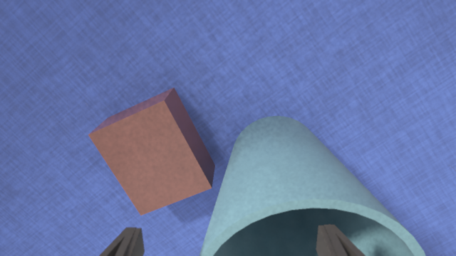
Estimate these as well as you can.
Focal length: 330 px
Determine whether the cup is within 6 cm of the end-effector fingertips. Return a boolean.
true
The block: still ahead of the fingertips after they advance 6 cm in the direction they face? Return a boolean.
true
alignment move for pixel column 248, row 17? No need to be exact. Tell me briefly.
I'd say 1 cm right and 6 cm up.
